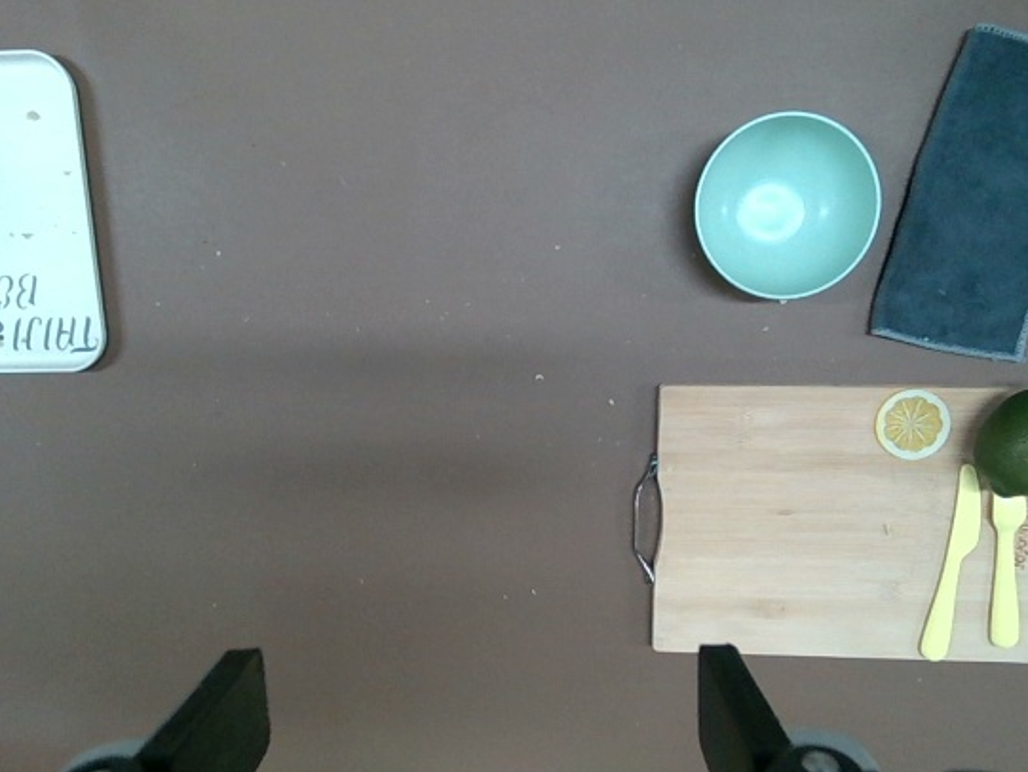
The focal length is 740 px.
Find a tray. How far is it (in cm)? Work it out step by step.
Position in the image: (4, 217)
Endpoints: (14, 52), (14, 373)
Apparent size = 373 - 52 = 321 px
Real size ≈ 27.0 cm
Depth = focal length × real size / apparent size = 740 × 27.0 / 321 = 62.2 cm
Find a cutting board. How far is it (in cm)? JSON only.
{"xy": [835, 521], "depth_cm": 60.9}
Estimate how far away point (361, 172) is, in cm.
60.0
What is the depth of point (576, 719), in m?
0.671
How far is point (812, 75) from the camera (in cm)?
56.2
